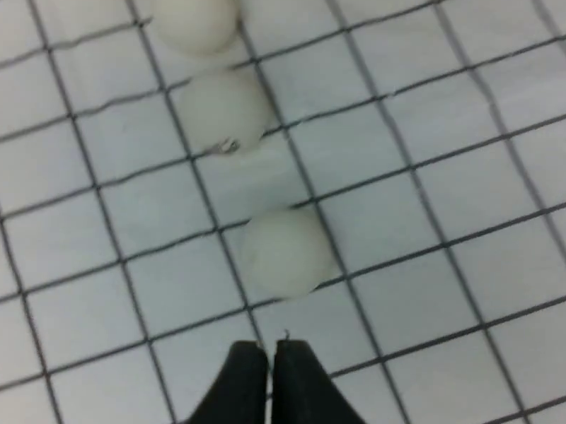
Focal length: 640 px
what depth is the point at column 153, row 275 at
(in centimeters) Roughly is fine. It's roughly 29 centimeters from the lens.
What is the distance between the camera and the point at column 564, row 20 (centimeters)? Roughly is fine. Approximately 33 centimeters.
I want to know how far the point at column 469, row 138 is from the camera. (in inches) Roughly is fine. Approximately 12 inches.
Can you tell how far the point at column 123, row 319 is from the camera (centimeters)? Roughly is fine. It's roughly 29 centimeters from the lens.
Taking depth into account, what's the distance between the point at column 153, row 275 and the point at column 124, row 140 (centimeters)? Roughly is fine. 7 centimeters or so.
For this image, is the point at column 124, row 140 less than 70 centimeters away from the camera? Yes.
